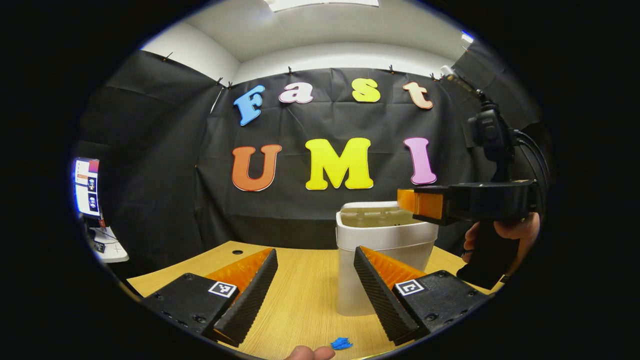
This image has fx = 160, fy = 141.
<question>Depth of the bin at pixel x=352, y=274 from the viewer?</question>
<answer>About 22.9cm.</answer>
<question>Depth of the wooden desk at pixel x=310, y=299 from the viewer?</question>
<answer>About 32.9cm.</answer>
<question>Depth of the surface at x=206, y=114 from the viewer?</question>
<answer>About 84.7cm.</answer>
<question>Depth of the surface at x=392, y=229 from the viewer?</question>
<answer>About 21.9cm.</answer>
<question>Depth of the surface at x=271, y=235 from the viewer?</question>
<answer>About 78.9cm.</answer>
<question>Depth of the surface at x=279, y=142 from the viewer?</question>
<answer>About 88.8cm.</answer>
